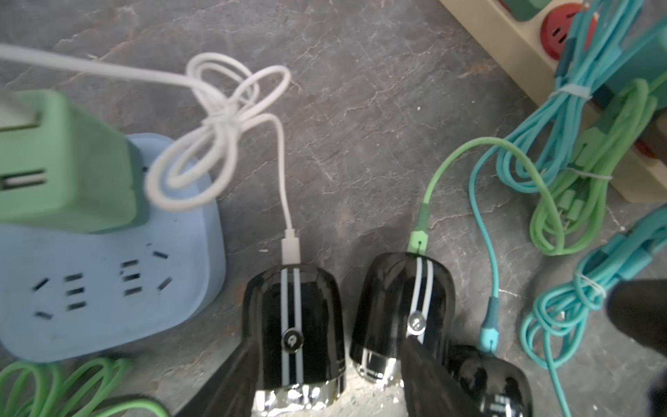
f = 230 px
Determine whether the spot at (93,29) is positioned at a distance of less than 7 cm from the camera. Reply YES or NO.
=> NO.
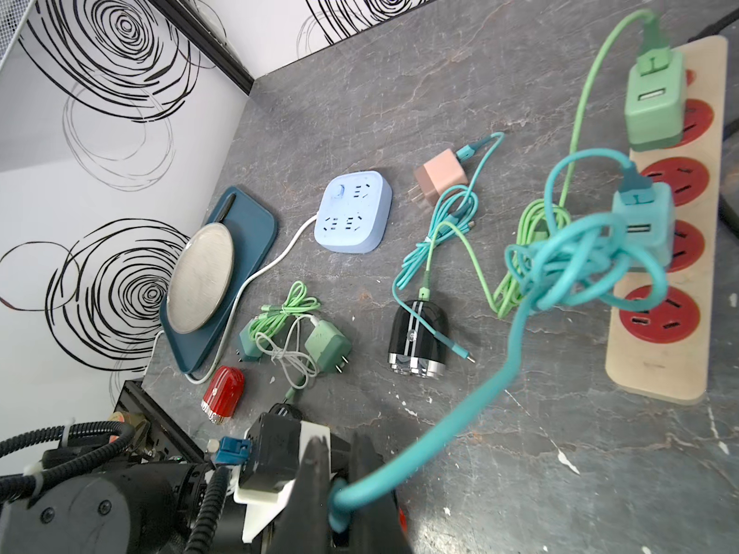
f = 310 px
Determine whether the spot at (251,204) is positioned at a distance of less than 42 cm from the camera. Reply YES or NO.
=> NO.
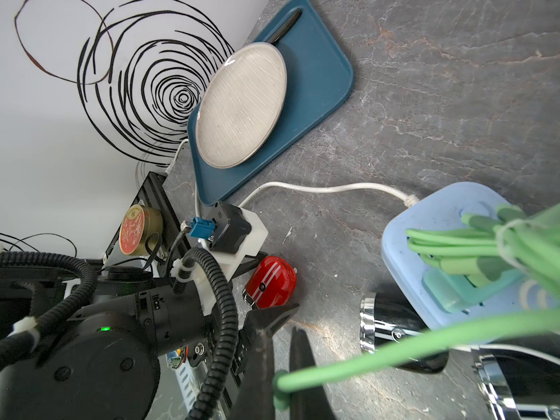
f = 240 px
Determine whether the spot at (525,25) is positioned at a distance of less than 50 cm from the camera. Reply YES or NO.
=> YES.
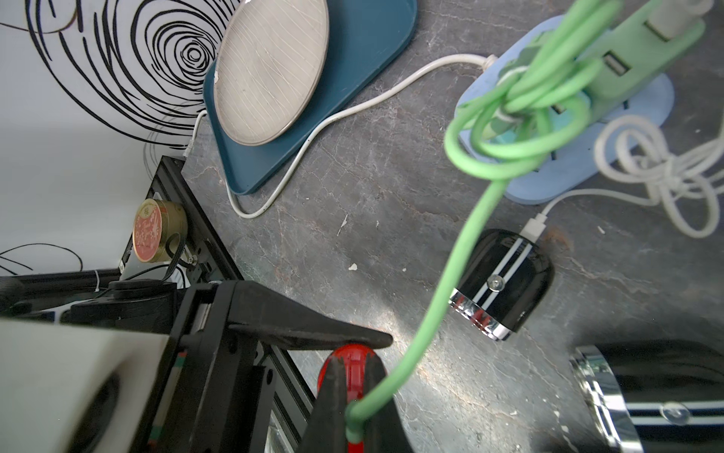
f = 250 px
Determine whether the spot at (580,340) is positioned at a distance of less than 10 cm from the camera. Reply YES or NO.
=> NO.
